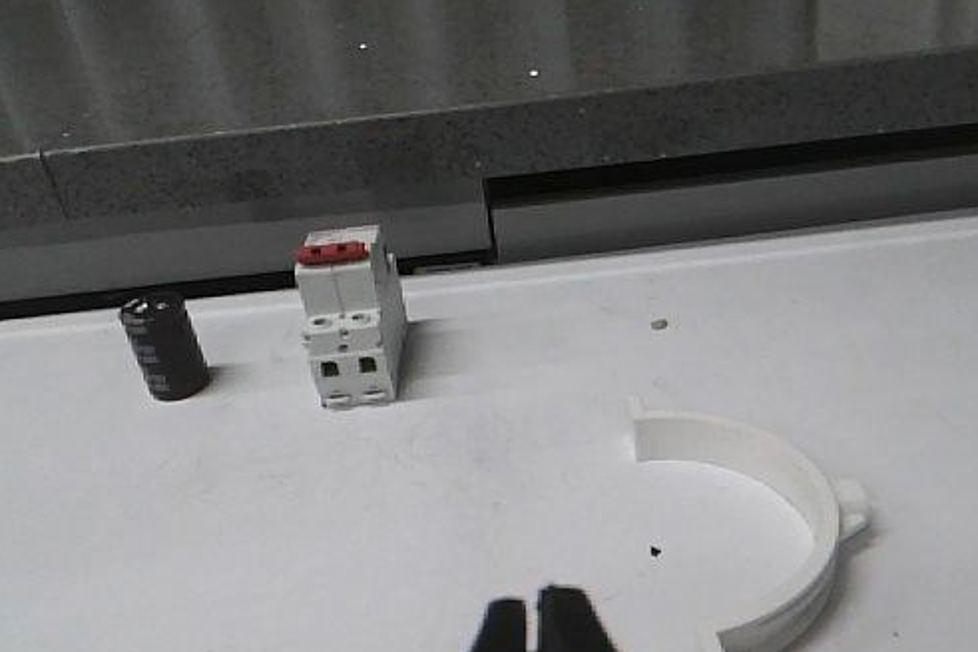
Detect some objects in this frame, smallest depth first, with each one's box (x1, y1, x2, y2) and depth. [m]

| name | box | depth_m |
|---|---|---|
| white circuit breaker | [295, 227, 406, 409] | 0.445 |
| black cylinder | [120, 291, 209, 401] | 0.464 |

